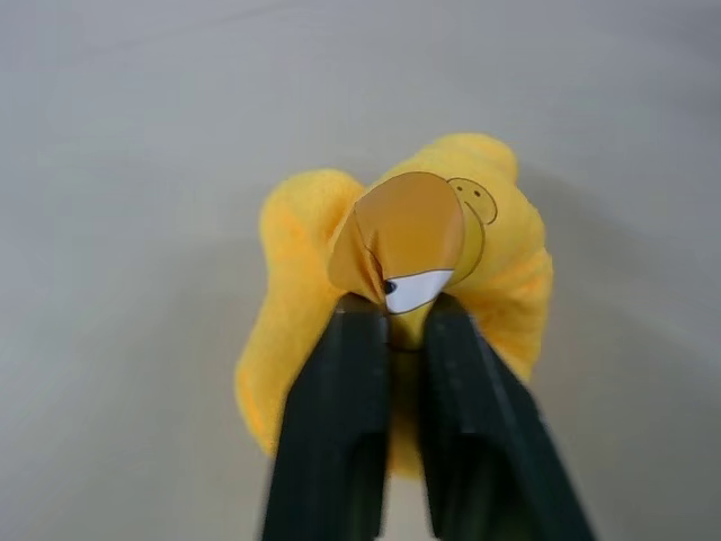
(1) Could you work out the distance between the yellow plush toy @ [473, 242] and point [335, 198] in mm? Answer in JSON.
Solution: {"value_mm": 44}
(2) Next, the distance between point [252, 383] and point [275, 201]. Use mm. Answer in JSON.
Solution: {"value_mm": 51}
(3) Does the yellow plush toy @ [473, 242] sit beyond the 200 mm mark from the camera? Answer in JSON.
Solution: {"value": false}
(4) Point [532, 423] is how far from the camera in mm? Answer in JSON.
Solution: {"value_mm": 62}
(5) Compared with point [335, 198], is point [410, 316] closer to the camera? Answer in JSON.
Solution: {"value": true}
